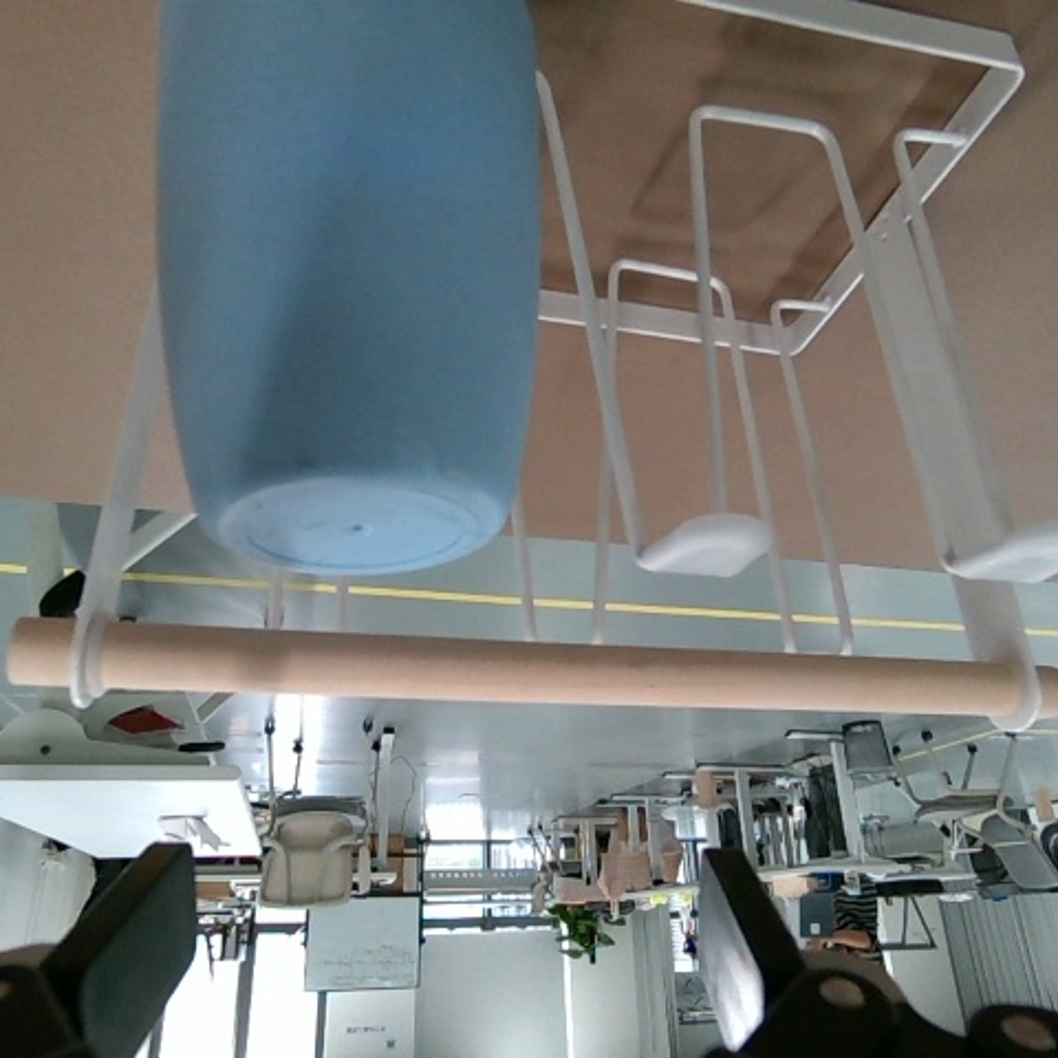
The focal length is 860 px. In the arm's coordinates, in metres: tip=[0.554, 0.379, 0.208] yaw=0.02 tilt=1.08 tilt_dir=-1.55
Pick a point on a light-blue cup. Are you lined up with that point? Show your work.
Light-blue cup: at (347, 265)
Spot straight below the gripper: (452, 639)
Gap right in the picture ~ -0.013 m
Gap up in the picture ~ 0.065 m
Picture right, in the arm's axes = (cos(yaw), sin(yaw)) = (cos(0.02), sin(0.02)) = (1.000, 0.020)
Picture up, in the arm's axes = (-sin(yaw), cos(yaw)) = (-0.020, 1.000)
Move = gap right * picture right + gap up * picture up = -0.013 * (1.000, 0.020) + 0.065 * (-0.020, 1.000) = (-0.014, 0.065) m
Goal = tip + move = (0.554, 0.379) + (-0.014, 0.065) = (0.540, 0.444) m
Length of the move = sqrt((-0.014)**2 + 0.065**2) = 0.066 m
Lined up (within 0.02 m)? 0.066 >= 0.02, so no
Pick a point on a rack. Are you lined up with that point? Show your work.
Rack: at (895, 265)
Spot straight below the gripper: (452, 639)
Gap right in the picture ~ 0.144 m
Gap up in the picture ~ -0.051 m, after correcting for the viewing angle (in raw pixels, the point is above the landing spot)
Picture right, in the arm's axes = (cos(yaw), sin(yaw)) = (cos(0.02), sin(0.02)) = (1.000, 0.020)
Picture up, in the arm's axes = (-sin(yaw), cos(yaw)) = (-0.020, 1.000)
Move = gap right * picture right + gap up * picture up = 0.144 * (1.000, 0.020) + (-0.051) * (-0.020, 1.000) = (0.145, -0.048) m
Goal = tip + move = (0.554, 0.379) + (0.145, -0.048) = (0.699, 0.331) m
Length of the move = sqrt(0.145**2 + (-0.048)**2) = 0.153 m
Lined up (within 0.02 m)? 0.153 >= 0.02, so no
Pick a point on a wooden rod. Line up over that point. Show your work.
Wooden rod: at (543, 668)
Spot straight below the gripper: (452, 639)
Gap right in the picture ~ 0.021 m
Gap up in the picture ~ -0.018 m
Picture right, in the arm's axes = (cos(yaw), sin(yaw)) = (cos(0.02), sin(0.02)) = (1.000, 0.020)
Picture up, in the arm's axes = (-sin(yaw), cos(yaw)) = (-0.020, 1.000)
Move = gap right * picture right + gap up * picture up = 0.021 * (1.000, 0.020) + (-0.018) * (-0.020, 1.000) = (0.021, -0.018) m
Goal = tip + move = (0.554, 0.379) + (0.021, -0.018) = (0.575, 0.361) m
Length of the move = sqrt(0.021**2 + (-0.018)**2) = 0.028 m
Lined up before moving (within 0.02 m)? 0.028 >= 0.02, so no
